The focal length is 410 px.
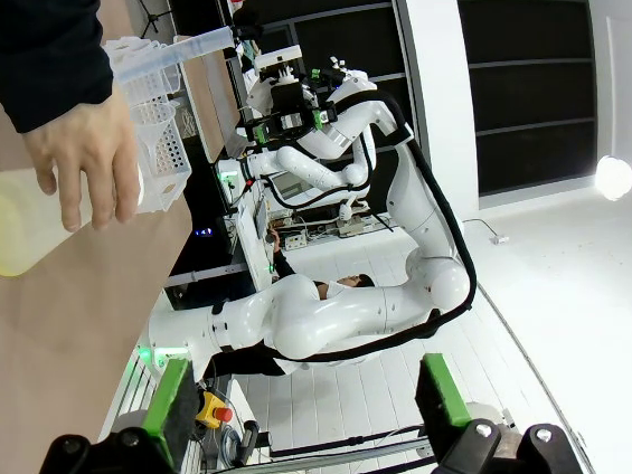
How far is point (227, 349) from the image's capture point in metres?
0.858

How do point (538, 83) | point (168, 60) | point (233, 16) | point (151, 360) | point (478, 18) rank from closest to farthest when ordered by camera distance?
point (168, 60)
point (151, 360)
point (233, 16)
point (478, 18)
point (538, 83)

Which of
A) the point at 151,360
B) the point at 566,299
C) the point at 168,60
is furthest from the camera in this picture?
the point at 566,299

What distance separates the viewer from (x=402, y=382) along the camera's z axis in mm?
3049

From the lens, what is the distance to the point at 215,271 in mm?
2097

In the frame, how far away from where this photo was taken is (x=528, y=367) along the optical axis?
2.826 m

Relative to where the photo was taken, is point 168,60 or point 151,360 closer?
point 168,60

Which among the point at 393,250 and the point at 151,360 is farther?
the point at 393,250

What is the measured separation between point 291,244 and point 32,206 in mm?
5031

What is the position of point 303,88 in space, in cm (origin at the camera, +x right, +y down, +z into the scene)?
(-2.0, -24.5, 64.0)

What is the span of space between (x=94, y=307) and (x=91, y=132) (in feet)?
0.944

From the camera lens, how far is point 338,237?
5.424 metres

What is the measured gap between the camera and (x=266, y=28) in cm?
431.0

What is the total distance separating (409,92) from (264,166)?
3.477 m

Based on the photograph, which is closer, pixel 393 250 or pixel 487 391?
pixel 487 391

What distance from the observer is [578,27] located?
4205 mm

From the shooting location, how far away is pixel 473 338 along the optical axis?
3282mm

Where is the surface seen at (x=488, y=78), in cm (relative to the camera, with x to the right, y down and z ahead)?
(216.1, -199.8, 451.1)

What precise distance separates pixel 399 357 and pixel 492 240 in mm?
2060

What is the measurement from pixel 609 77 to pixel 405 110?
313.9 centimetres

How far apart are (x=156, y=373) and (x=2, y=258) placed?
0.583m

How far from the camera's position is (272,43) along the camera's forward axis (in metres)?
4.408

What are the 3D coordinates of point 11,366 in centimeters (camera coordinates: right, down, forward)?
(-28.6, 11.8, 28.9)
